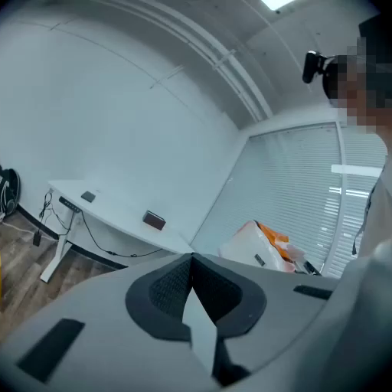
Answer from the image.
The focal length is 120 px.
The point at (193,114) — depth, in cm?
123.4 cm.
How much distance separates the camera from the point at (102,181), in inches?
36.5 in.
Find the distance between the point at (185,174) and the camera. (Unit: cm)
132.0 cm.
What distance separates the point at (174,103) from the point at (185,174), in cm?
85.8 cm.
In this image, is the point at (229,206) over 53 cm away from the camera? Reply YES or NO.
YES.
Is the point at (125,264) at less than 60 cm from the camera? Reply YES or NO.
NO.
